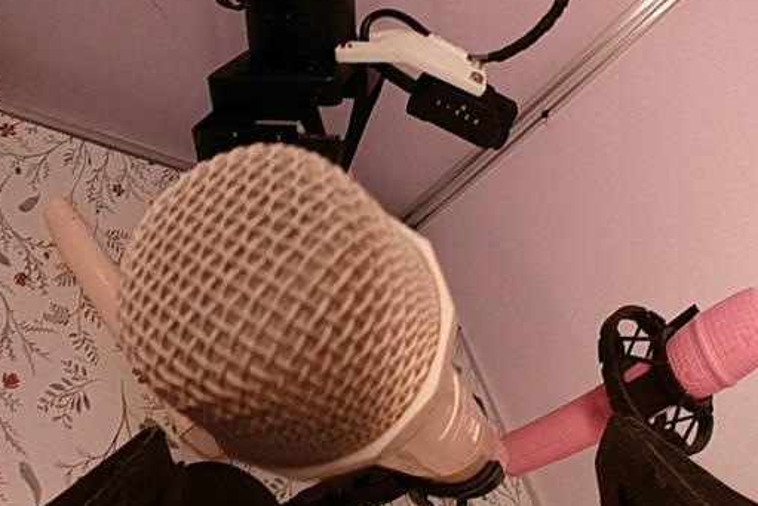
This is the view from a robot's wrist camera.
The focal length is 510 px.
left or right to line up w/ the microphone located at (735, 336)?
[1] right [2] left
-> [1]
